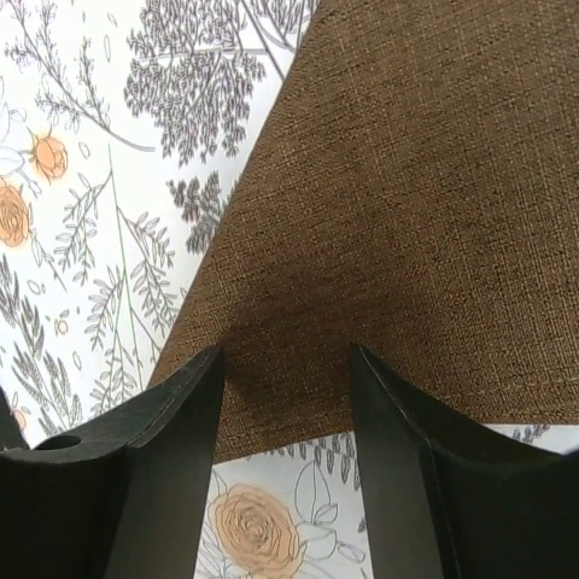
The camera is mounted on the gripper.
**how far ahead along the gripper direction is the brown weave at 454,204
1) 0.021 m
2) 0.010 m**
1)

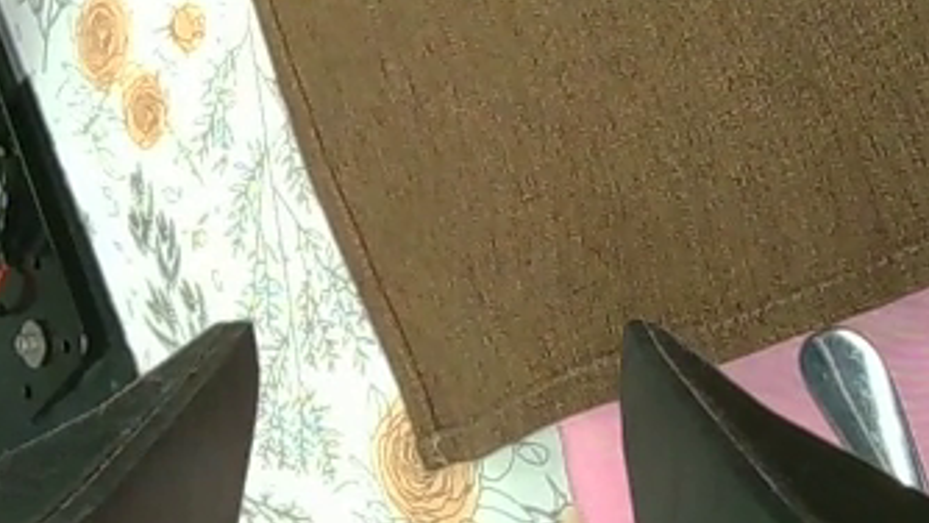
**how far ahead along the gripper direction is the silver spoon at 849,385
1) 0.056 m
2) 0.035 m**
2)

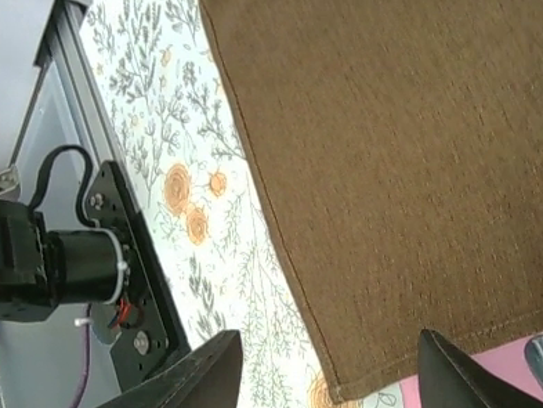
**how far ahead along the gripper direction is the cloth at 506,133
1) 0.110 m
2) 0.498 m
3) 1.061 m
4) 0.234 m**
1)

